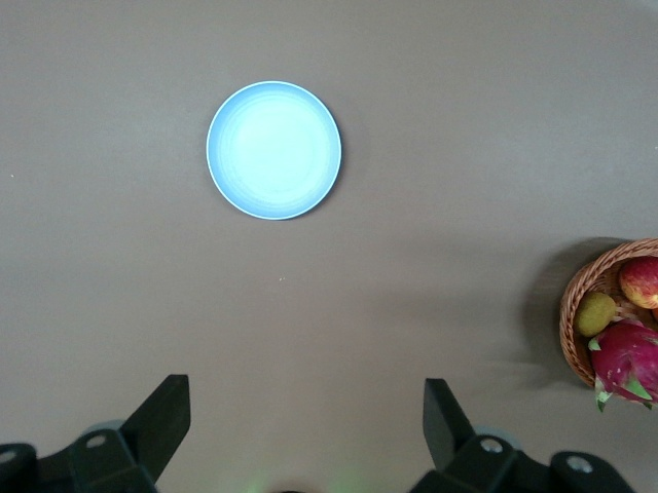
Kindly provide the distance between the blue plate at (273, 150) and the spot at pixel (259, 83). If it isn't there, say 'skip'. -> 9.5 cm or so.
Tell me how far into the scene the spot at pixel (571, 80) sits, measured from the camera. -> 57.4 cm.
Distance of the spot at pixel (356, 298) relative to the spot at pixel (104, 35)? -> Estimated: 54.6 cm.
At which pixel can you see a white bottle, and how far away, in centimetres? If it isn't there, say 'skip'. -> skip
